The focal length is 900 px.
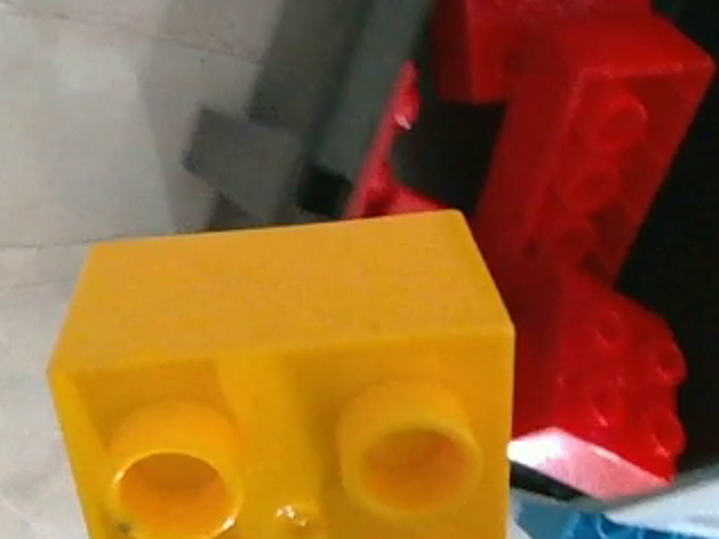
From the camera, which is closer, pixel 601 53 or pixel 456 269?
pixel 456 269

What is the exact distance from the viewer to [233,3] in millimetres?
193

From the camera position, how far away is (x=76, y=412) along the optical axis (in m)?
0.06

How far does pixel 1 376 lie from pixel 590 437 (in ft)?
0.41

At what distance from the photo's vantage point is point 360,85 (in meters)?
0.15

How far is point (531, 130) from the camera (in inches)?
7.53

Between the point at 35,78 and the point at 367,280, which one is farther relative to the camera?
the point at 35,78

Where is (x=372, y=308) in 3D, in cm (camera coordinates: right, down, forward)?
(0.1, 0.3, 6.5)

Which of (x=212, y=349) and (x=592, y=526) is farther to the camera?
(x=592, y=526)

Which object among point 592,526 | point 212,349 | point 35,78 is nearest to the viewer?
point 212,349

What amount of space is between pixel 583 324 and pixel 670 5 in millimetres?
95

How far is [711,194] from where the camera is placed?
0.21m

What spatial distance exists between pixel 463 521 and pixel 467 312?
0.02 meters

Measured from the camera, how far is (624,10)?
0.662 ft

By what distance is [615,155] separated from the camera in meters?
0.19

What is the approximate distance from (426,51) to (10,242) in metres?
0.10

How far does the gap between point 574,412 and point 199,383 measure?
13.1 centimetres

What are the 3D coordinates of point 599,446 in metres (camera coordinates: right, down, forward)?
(0.048, 0.035, 0.180)

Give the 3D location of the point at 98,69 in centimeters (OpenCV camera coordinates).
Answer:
(-5.5, -4.2, 18.5)

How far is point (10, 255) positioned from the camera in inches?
7.35

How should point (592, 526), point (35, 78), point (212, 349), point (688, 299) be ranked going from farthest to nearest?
point (592, 526)
point (688, 299)
point (35, 78)
point (212, 349)

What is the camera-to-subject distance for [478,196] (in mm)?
223

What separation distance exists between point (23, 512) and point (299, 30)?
0.411 ft
